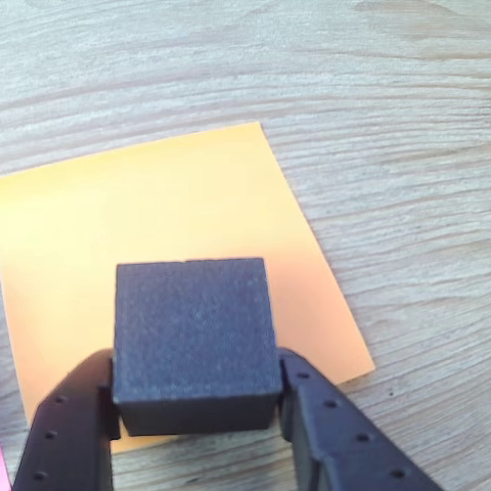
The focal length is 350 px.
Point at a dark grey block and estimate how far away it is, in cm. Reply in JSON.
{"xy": [196, 368], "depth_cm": 10.6}
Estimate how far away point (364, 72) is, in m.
0.20
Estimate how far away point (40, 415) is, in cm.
9.2
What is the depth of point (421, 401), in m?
0.14
